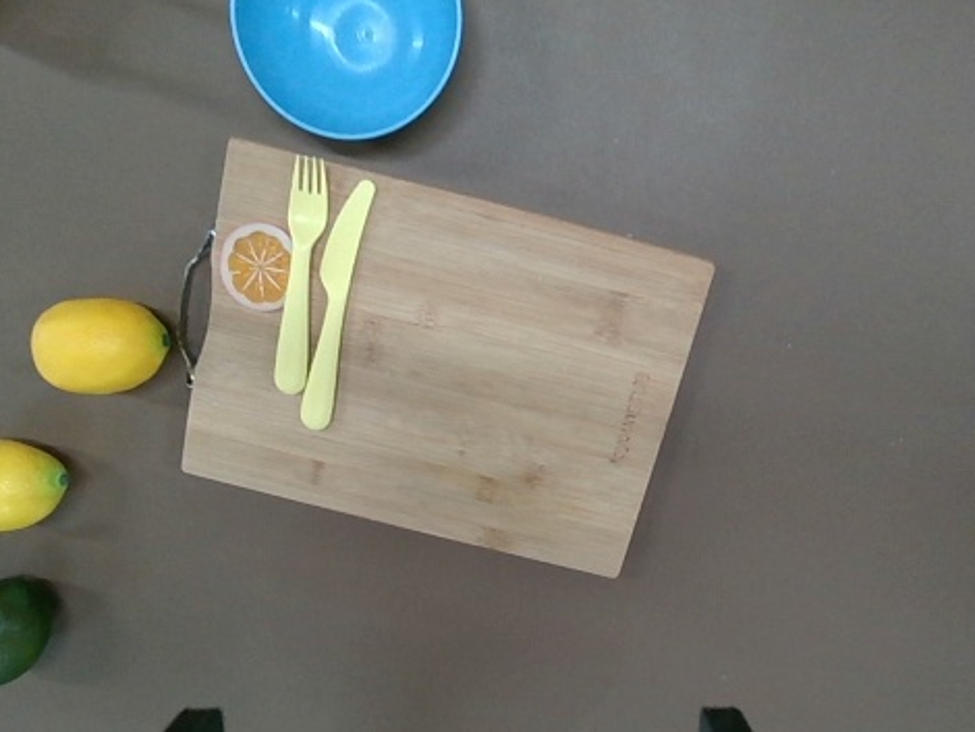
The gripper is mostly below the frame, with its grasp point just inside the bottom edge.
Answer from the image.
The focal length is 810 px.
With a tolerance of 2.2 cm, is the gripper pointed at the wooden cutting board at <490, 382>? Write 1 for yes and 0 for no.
0
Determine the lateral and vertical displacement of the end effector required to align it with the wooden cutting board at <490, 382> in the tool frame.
left 0.7 cm, up 5.4 cm
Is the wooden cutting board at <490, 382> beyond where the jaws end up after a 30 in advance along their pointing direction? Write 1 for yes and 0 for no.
0
